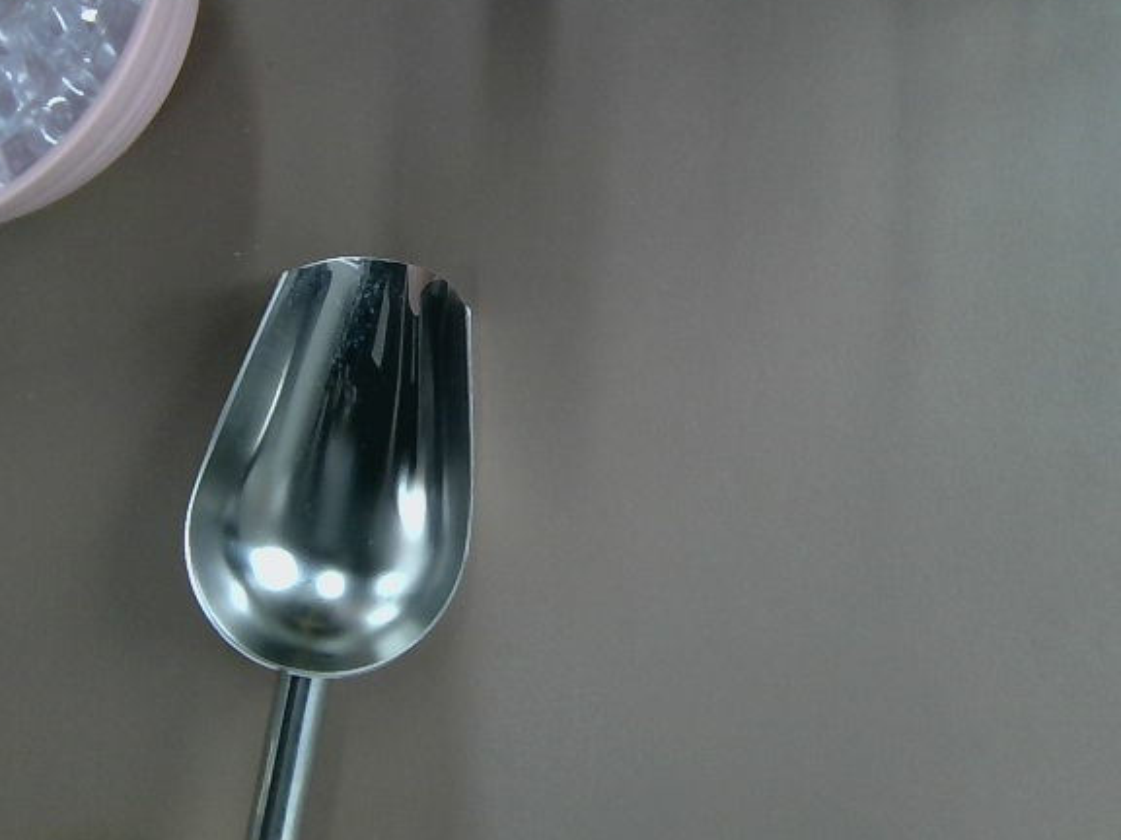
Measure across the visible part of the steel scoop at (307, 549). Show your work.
Real size ≈ 9.8 cm
Endpoints: (185, 547), (465, 553)
Apparent size = √((465 − 185)² + (553 − 547)²) = 280 px
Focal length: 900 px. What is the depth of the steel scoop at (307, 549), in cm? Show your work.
Distance = focal length × real size / apparent size = 900 × 9.8 / 280 = 31.5 cm
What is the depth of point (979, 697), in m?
0.352
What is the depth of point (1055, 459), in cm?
34.7
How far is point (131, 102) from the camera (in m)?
0.269
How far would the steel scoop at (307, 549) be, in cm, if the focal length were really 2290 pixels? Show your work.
Distance = focal length × real size / apparent size = 2290 × 9.8 / 280 = 80.2 cm
